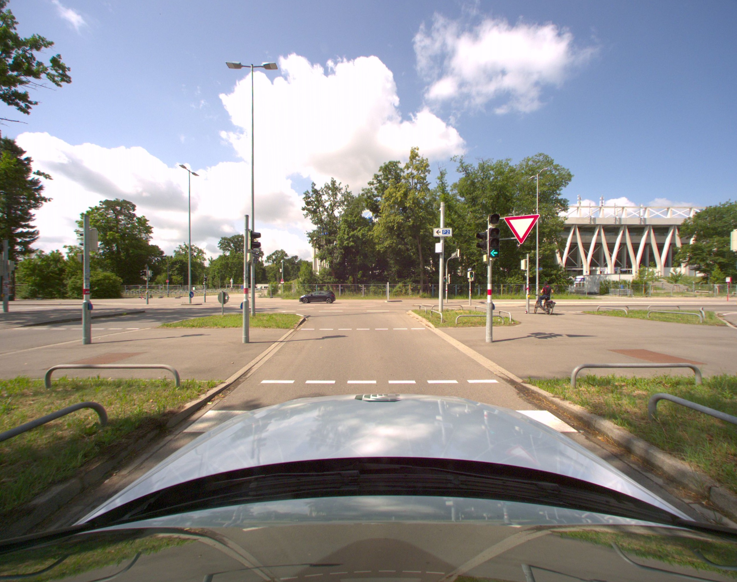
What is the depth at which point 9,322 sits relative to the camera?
1141cm

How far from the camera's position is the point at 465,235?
2071 inches

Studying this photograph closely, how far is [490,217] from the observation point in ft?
24.3

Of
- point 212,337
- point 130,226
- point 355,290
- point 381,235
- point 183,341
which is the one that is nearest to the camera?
point 183,341

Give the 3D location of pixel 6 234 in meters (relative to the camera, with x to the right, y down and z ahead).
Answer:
(-55.84, -8.32, 41.89)

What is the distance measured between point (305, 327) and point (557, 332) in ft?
28.7

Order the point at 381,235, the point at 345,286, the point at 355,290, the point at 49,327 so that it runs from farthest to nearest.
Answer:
the point at 355,290 > the point at 345,286 > the point at 381,235 > the point at 49,327

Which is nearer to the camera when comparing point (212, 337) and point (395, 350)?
point (395, 350)

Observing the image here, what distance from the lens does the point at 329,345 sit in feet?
24.0

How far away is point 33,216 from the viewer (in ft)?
141

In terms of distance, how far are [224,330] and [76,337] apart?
4.18 meters

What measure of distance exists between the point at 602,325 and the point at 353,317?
33.8 ft

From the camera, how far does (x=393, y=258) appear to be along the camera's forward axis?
43405 mm

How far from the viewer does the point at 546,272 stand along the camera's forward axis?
4333cm

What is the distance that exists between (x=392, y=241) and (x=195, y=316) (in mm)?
26276

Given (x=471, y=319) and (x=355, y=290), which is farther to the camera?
(x=355, y=290)

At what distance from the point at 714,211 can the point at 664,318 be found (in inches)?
3005

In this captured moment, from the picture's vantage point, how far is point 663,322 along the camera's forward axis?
11749 millimetres

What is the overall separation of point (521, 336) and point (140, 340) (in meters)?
11.3

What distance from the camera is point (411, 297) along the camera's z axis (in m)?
39.5

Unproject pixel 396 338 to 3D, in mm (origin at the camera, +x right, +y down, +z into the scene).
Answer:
(702, 1475, 8346)

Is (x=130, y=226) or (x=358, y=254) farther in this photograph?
(x=130, y=226)

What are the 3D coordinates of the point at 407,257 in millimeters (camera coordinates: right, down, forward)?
(5293, -4997, 43814)
